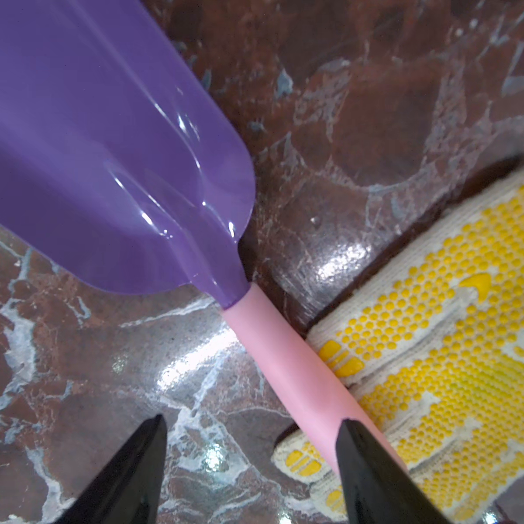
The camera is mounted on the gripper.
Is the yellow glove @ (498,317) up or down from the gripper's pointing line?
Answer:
up
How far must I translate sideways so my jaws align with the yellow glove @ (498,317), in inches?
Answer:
right by 3.7 in
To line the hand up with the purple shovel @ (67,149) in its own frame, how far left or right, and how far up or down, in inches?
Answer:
left by 2.1 in, up by 3.0 in
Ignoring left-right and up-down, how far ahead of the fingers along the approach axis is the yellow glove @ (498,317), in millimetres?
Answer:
29 mm
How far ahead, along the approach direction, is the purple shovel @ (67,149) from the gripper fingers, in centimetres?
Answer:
2.6 cm
